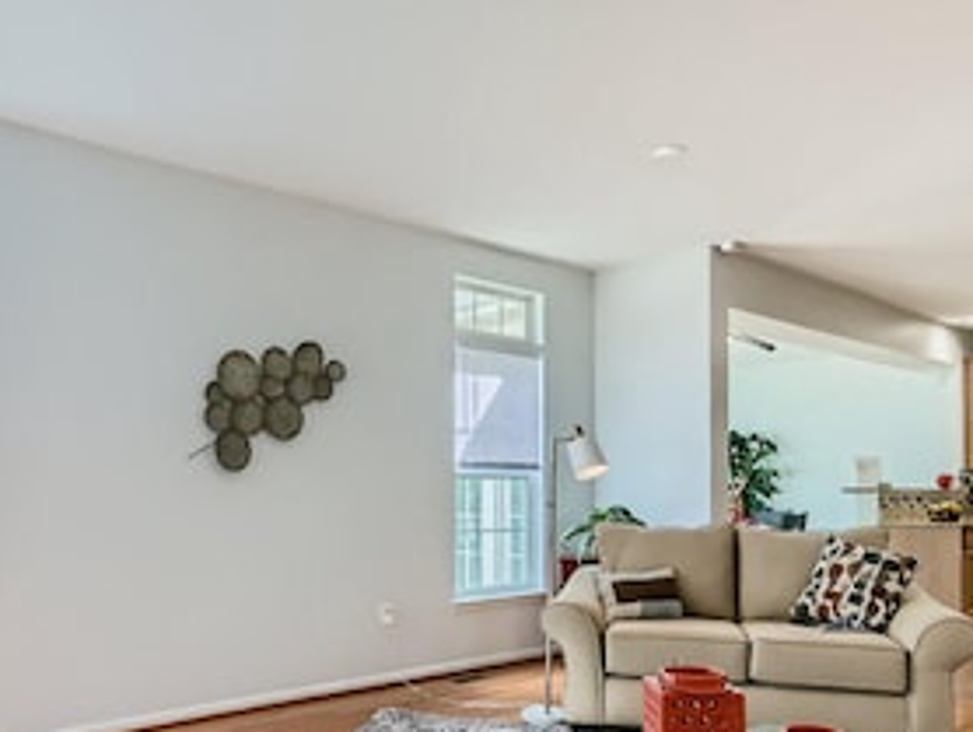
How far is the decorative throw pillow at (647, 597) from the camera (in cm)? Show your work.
Edges: (603, 596), (680, 592)
Physical size ≈ 35.2 cm
Size in the image = √((680 − 603)² + (596 − 592)²) = 77 px
Focal length ≈ 900 px
Distance from the camera = focal length × physical size / size in the image = 900 × 35.2 / 77 = 411.4 cm
